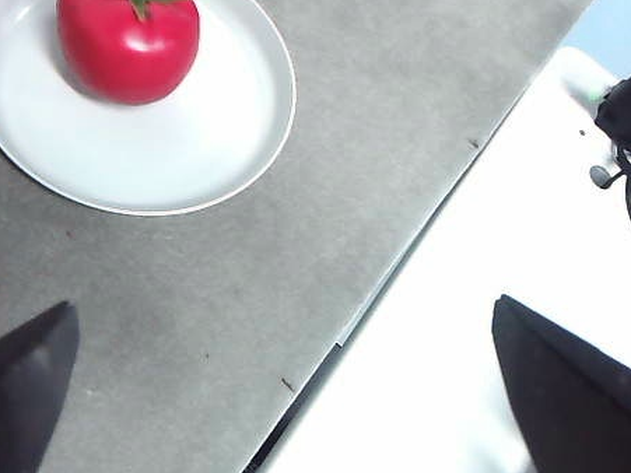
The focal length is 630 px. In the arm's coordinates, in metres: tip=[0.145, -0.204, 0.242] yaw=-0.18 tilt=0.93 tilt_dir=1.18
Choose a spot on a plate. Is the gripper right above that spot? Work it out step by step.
Plate: at (181, 156)
Where the gripper would land: (165, 455)
Error right in the picture ~ -0.008 m (measured in the arm's xy plane; from this camera angle, the point appears right of the landing spot)
Error up in the picture ~ 0.159 m
Picture right, in the arm's axes = (cos(yaw), sin(yaw)) = (cos(-0.18), sin(-0.18)) = (0.984, -0.179)
Picture up, in the arm's axes = (-sin(yaw), cos(yaw)) = (0.179, 0.984)
Move = error right * picture right + error up * picture up = -0.008 * (0.984, -0.179) + 0.159 * (0.179, 0.984) = (0.021, 0.158) m
New position = tip + move = (0.145, -0.204) + (0.021, 0.158) = (0.166, -0.046) m
Distance to move = sqrt(0.021**2 + 0.158**2) = 0.159 m
Lined up (within 0.02 m)? 0.159 >= 0.02, so no
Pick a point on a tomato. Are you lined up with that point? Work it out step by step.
Tomato: at (130, 30)
Where the gripper would land: (165, 455)
Error right in the picture ~ -0.044 m
Error up in the picture ~ 0.190 m
Picture right, in the arm's axes = (cos(yaw), sin(yaw)) = (cos(-0.18), sin(-0.18)) = (0.984, -0.179)
Picture up, in the arm's axes = (-sin(yaw), cos(yaw)) = (0.179, 0.984)
Move = error right * picture right + error up * picture up = -0.044 * (0.984, -0.179) + 0.190 * (0.179, 0.984) = (-0.009, 0.195) m
New position = tip + move = (0.145, -0.204) + (-0.009, 0.195) = (0.136, -0.009) m
Distance to move = sqrt((-0.009)**2 + 0.195**2) = 0.195 m
Lined up (within 0.02 m)? 0.195 >= 0.02, so no
